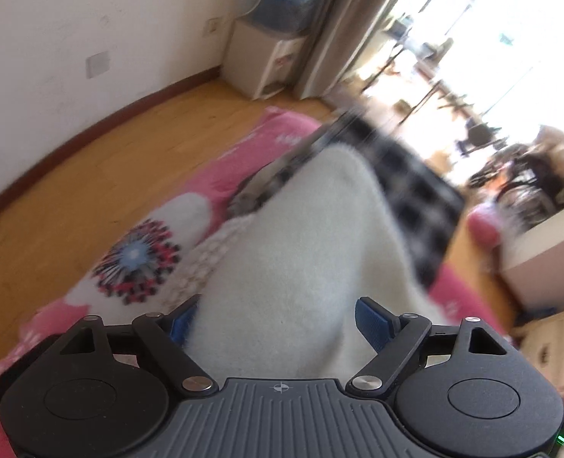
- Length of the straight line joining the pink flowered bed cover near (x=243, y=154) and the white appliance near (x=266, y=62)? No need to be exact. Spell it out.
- eight hundred ninety-nine millimetres
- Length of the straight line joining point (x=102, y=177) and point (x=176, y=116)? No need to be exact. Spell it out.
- four hundred ten millimetres
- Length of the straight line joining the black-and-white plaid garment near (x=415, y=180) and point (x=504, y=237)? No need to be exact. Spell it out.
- one thousand six hundred six millimetres
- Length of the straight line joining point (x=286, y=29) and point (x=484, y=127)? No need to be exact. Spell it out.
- one thousand four hundred forty-five millimetres
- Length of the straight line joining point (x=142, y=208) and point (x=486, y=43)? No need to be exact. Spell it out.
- three thousand one hundred three millimetres
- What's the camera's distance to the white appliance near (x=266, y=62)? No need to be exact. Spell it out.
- one thousand one hundred nineteen millimetres
